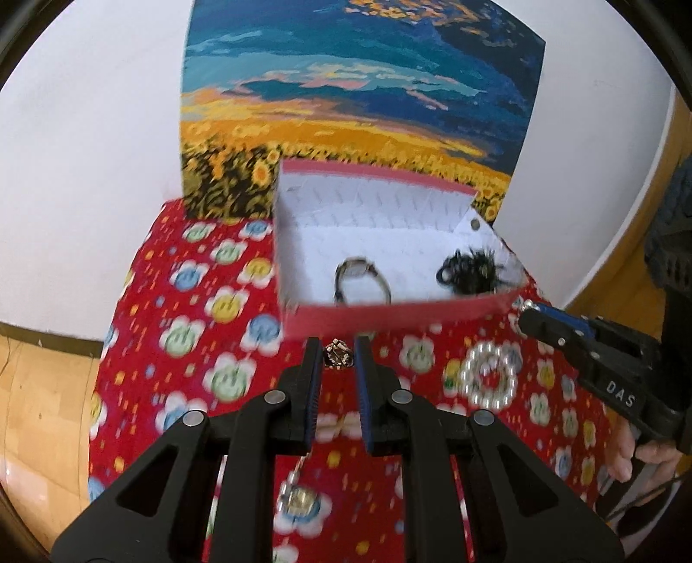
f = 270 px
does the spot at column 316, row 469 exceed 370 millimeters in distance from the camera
No

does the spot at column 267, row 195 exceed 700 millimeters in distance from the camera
No

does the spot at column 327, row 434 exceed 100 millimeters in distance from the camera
Yes

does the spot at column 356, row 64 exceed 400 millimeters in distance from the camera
No

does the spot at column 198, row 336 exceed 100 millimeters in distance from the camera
Yes

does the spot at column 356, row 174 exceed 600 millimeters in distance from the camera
No

